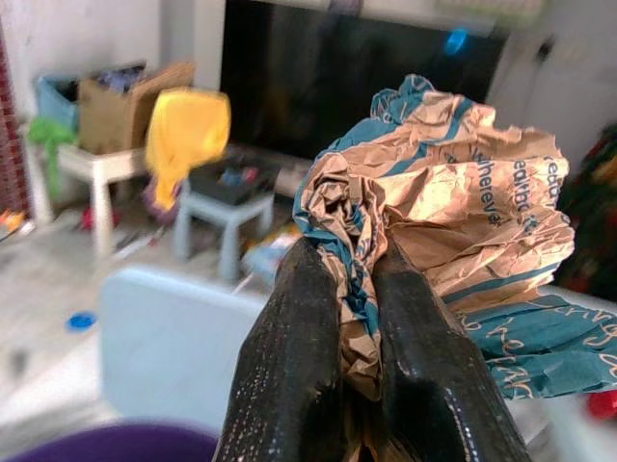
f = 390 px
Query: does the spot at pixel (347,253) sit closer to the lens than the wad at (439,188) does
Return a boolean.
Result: True
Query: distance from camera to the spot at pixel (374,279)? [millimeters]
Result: 73
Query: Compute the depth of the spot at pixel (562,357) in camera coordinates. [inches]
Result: 3
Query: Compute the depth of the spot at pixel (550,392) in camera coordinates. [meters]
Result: 0.09
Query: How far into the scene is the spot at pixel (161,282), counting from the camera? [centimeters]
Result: 42
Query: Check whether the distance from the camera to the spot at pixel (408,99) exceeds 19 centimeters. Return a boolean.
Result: False
